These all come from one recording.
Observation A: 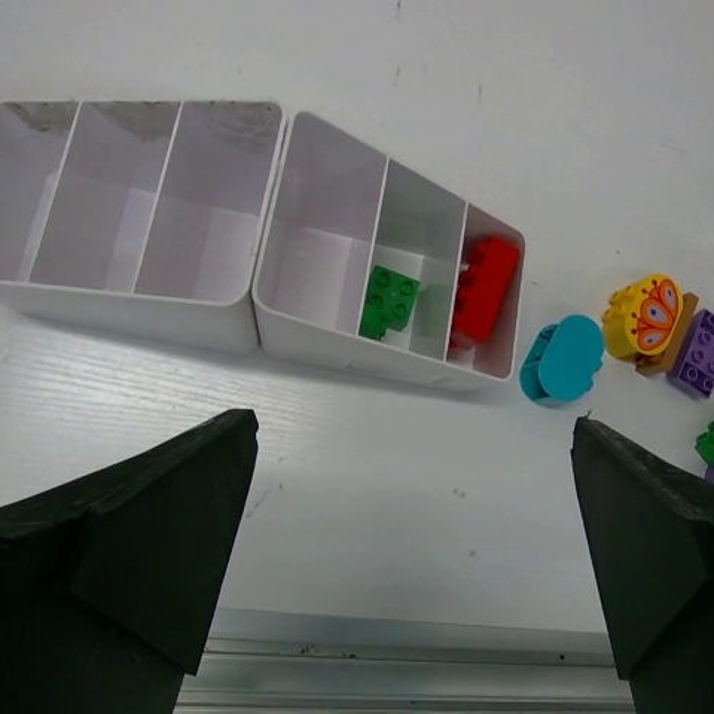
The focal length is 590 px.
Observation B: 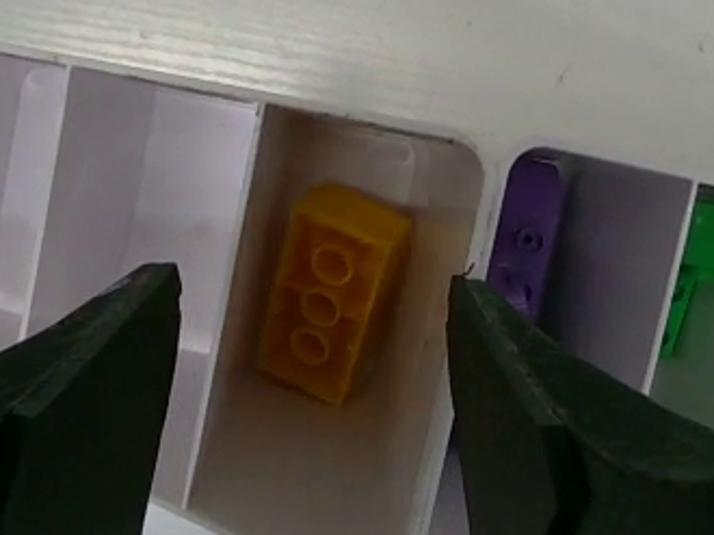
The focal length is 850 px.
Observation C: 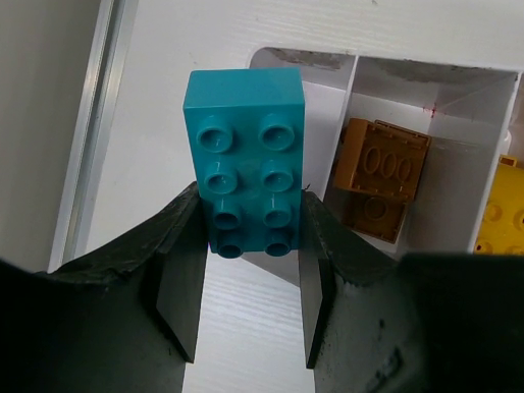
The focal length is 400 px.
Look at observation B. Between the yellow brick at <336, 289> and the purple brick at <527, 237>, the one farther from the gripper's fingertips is the purple brick.
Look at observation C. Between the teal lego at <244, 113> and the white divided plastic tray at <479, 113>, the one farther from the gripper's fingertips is the white divided plastic tray.
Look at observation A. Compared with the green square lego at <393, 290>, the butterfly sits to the right in the photo.
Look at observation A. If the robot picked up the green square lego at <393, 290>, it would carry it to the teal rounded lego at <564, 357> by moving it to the right in the frame.
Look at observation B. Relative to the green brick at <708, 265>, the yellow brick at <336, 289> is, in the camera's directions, 11.0 centimeters left, 0.4 centimeters down and 2.2 centimeters back.
